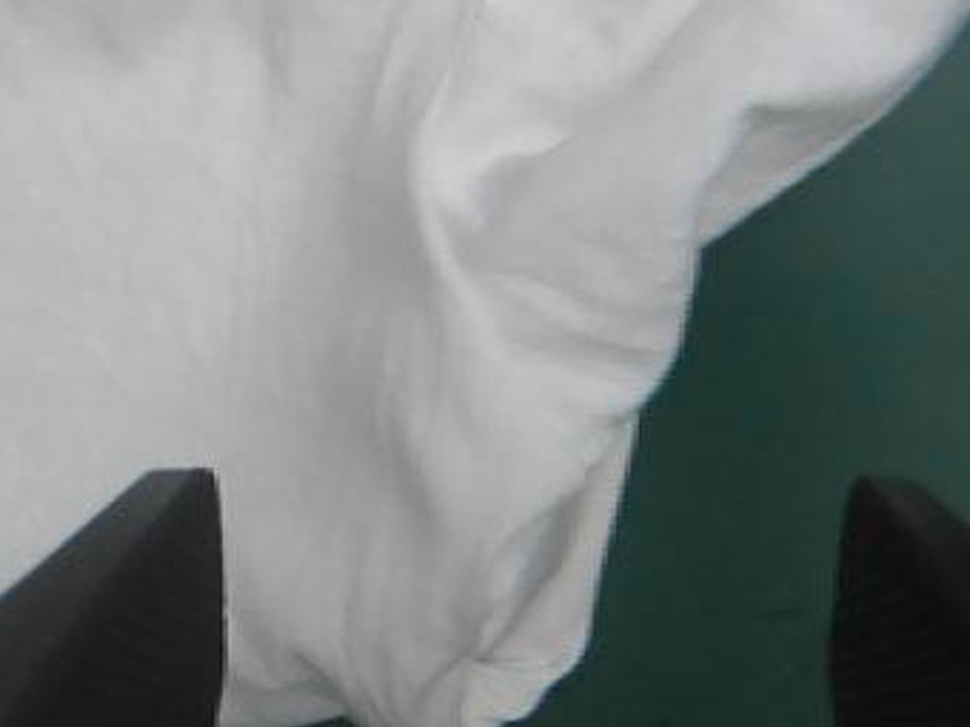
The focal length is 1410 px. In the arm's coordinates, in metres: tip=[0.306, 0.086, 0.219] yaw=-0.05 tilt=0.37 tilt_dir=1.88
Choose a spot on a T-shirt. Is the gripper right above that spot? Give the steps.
T-shirt: pixel (574, 275)
Where the gripper would land: (611, 374)
Error right in the picture ≈ -0.007 m
Error up in the picture ≈ 0.017 m
Picture right, in the arm's axes = (cos(yaw), sin(yaw)) = (cos(-0.05), sin(-0.05)) = (0.999, -0.050)
Picture up, in the arm's axes = (-sin(yaw), cos(yaw)) = (0.050, 0.999)
Move = error right × picture right + error up × picture up = -0.007 × (0.999, -0.050) + 0.017 × (0.050, 0.999) = (-0.006, 0.017) m
Target = tip + move = (0.306, 0.086) + (-0.006, 0.017) = (0.300, 0.103) m
Length of the move = √((-0.006)² + 0.017²) = 0.018 m
Lined up (within 0.02 m)? 0.018 < 0.02, so yes
